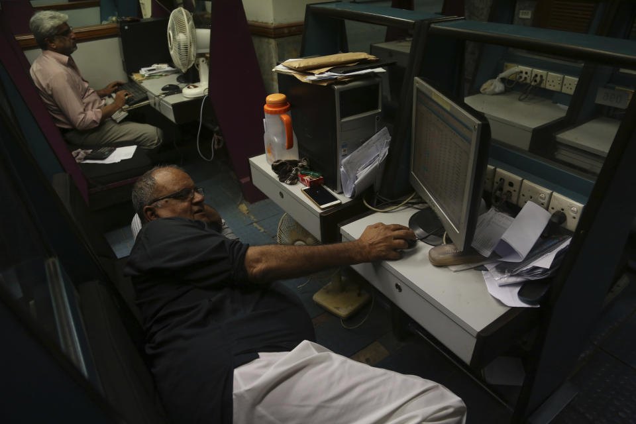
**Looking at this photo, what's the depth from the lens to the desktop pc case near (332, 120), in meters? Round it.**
~1.4 m

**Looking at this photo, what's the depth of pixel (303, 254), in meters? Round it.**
~1.3 m

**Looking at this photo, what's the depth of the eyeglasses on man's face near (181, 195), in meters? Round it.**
~1.3 m

